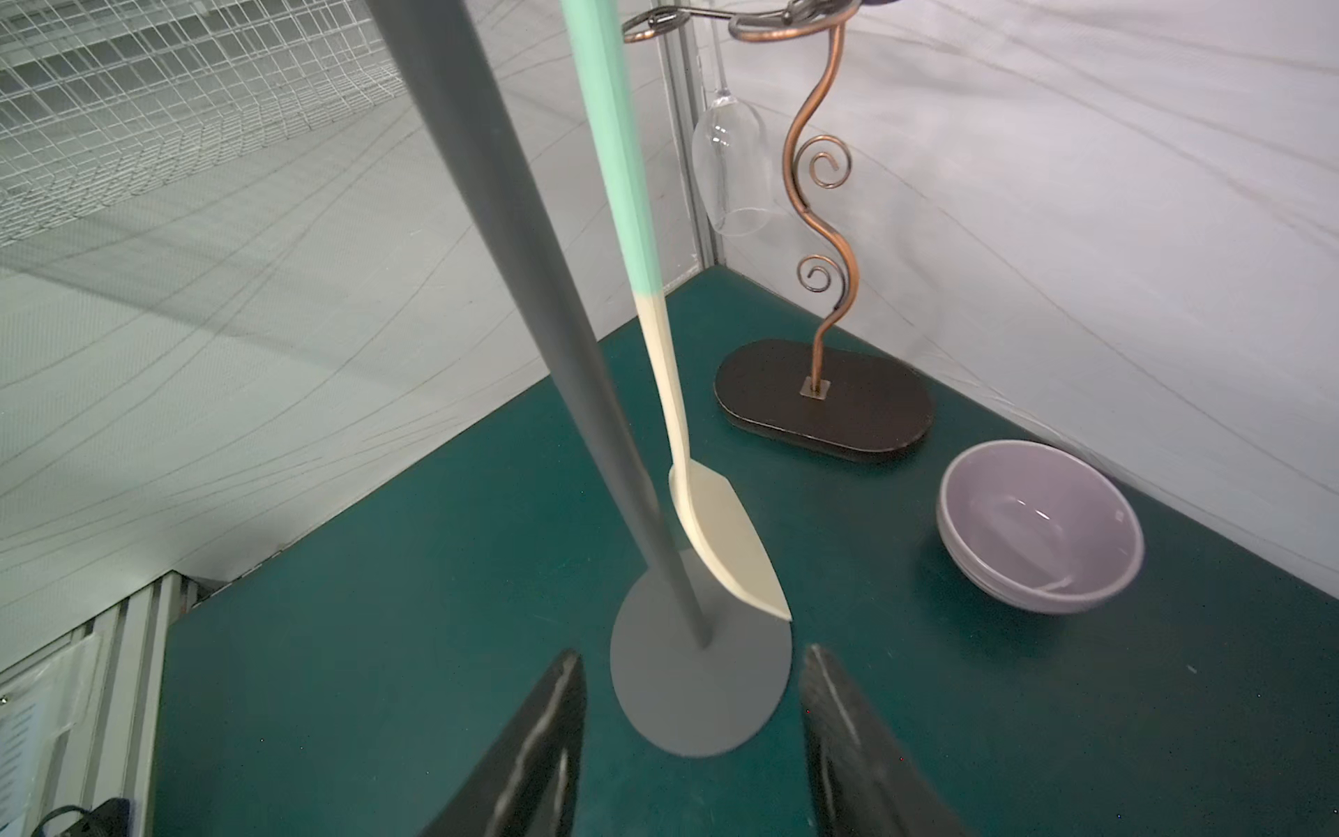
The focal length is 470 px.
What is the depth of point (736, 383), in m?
0.528
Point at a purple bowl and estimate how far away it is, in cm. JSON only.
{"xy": [1039, 524], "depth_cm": 36.1}
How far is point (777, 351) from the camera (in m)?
0.553
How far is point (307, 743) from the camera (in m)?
0.372
